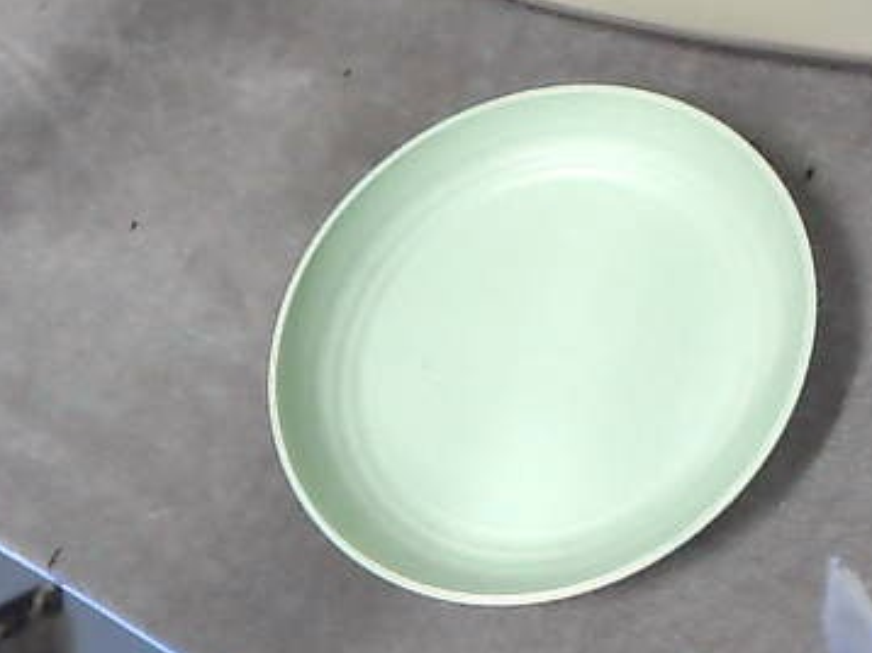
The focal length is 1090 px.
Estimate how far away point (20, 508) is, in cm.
46.1
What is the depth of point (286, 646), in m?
0.391
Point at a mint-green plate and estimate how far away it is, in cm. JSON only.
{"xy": [546, 332], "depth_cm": 39.6}
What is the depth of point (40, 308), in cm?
50.2
